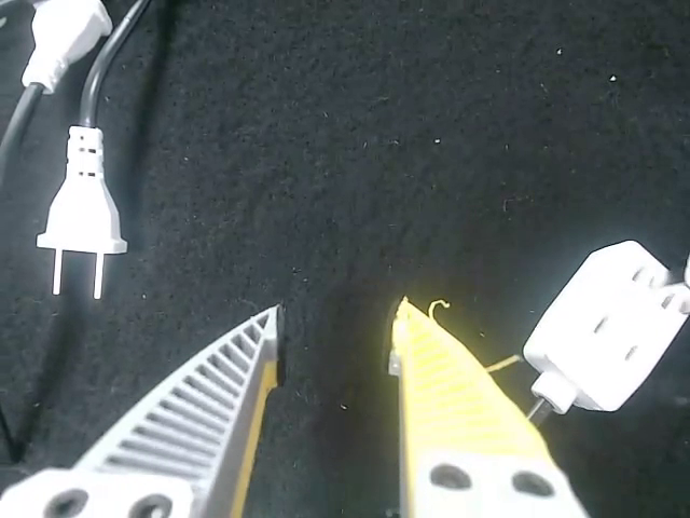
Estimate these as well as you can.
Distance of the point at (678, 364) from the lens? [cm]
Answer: About 16.3 cm.
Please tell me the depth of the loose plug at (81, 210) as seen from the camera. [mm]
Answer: About 147 mm.
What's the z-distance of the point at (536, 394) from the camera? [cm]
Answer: About 15.5 cm.
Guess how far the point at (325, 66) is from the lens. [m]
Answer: About 0.181 m.
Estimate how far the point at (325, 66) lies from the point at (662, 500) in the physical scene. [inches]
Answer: About 7.2 in.
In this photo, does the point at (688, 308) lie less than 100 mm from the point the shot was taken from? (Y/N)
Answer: N.
